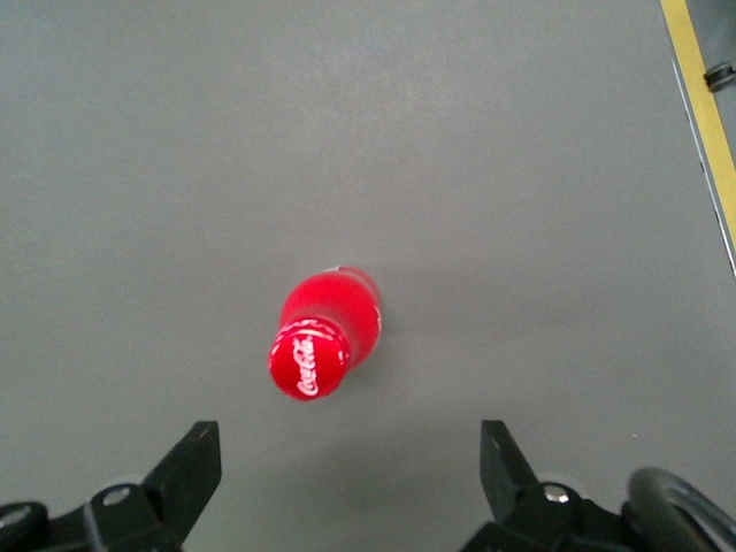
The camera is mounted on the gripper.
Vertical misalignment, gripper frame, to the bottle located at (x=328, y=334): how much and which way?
33 mm up

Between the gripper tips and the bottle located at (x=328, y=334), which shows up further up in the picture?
the bottle located at (x=328, y=334)

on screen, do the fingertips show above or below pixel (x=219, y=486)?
above

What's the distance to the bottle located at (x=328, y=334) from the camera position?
154 mm

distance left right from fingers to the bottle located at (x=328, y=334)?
6 mm left

